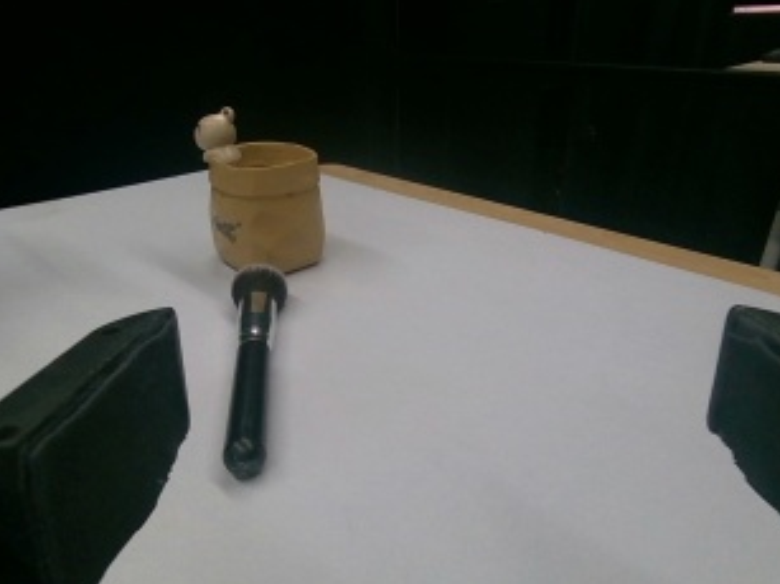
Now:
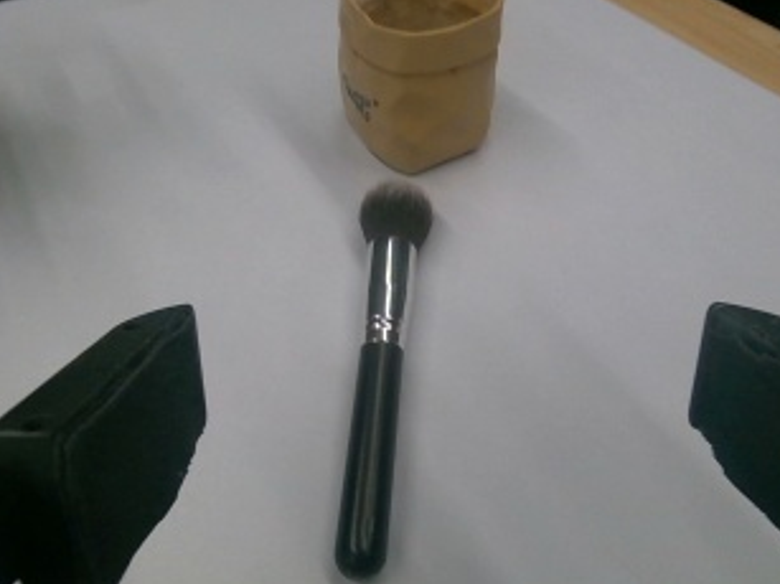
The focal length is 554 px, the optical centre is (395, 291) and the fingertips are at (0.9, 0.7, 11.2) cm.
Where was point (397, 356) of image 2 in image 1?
[266, 351]
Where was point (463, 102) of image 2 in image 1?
[301, 220]
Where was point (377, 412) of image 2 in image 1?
[251, 374]
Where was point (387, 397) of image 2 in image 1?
[259, 367]
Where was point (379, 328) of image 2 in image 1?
[251, 334]
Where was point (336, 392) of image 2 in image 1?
[218, 389]
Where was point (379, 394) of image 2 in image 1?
[252, 365]
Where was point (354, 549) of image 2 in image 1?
[240, 449]
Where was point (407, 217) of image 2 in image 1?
[268, 281]
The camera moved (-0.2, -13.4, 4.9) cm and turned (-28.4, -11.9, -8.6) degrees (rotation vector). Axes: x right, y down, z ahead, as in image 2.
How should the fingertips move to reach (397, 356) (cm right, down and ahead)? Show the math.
In image 1: (266, 351)
Lens distortion: small
Without the rotation = (266, 351) rotated by (28.4, 11.9, 8.6) degrees = (394, 54)
Shift in y = 54 - 356 = -302 px
Pixels from centre = 54 - 291 = -237 px
Depth = (focal length * move down - pixels from centre * move ahead) / shift = (554 * (-13.4) - (-237) * 4.9) / (-302) = (-7423.6 - (-1161.3)) / (-302) = -6262.3 / (-302) = 20.7 cm
Right of the camera = (x - centre x) * depth / focal length = (397 - 395) * 20.7 / 554 = 0.1 cm
Down from the camera = (y - centre y) * depth / focal length = (356 - 291) * 20.7 / 554 = 2.4 cm
Offset = (right, down, depth) - fingertips = (0.1, 2.4, 20.7) - (0.9, 0.7, 11.2) = (-0.8, 1.7, 9.5) cm
Between the fingers? no
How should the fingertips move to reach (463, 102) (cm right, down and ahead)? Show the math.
In image 1: (301, 220)
Lens distortion: small
Without the rotation = (301, 220) rotated by (28.4, 11.9, 8.6) degrees = (449, -112)
Shift in y = -112 - 102 = -214 px
Pixels from centre = -112 - 291 = -403 px
Depth = (focal length * move down - pixels from centre * move ahead) / shift = (554 * (-13.4) - (-403) * 4.9) / (-214) = (-7423.6 - (-1974.7)) / (-214) = -5448.9 / (-214) = 25.5 cm
Right of the camera = (x - centre x) * depth / focal length = (463 - 395) * 25.5 / 554 = 3.1 cm
Down from the camera = (y - centre y) * depth / focal length = (102 - 291) * 25.5 / 554 = -8.7 cm
Offset = (right, down, depth) - fingertips = (3.1, -8.7, 25.5) - (0.9, 0.7, 11.2) = (2.2, -9.4, 14.3) cm
Between the fingers? no
